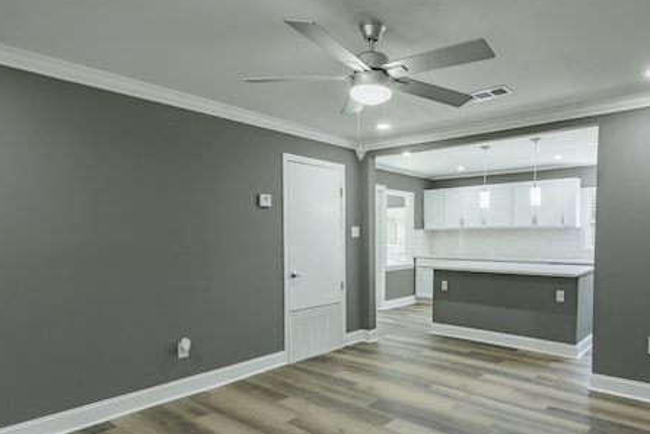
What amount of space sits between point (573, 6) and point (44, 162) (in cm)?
332

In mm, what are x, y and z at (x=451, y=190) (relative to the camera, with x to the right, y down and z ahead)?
(2425, -504, 7747)

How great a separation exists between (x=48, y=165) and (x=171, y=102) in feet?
3.33

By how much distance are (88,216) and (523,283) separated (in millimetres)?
4358

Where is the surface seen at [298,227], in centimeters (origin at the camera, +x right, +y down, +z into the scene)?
(-27, 13, 456)

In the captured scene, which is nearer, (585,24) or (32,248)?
(585,24)

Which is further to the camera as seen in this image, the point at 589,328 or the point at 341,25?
the point at 589,328

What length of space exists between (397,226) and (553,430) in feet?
18.8

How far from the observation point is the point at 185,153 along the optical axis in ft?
12.3

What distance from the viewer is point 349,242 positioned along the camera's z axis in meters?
5.13

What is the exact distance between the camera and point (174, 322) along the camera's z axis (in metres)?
3.59

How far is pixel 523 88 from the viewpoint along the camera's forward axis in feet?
10.4

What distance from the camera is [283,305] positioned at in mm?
4380

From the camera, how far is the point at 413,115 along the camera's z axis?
13.2 feet

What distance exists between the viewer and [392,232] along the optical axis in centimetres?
821

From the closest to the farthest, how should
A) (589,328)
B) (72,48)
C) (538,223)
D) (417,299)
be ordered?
(72,48)
(589,328)
(538,223)
(417,299)

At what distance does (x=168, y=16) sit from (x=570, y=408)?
12.3 ft

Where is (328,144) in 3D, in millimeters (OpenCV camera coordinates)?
(72, -817, 4932)

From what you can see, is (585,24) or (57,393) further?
(57,393)

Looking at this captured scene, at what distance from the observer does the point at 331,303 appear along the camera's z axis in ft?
15.9

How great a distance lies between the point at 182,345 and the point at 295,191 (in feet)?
6.15

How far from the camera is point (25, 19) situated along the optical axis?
2.52m

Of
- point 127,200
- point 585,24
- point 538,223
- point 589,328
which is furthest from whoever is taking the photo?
point 538,223
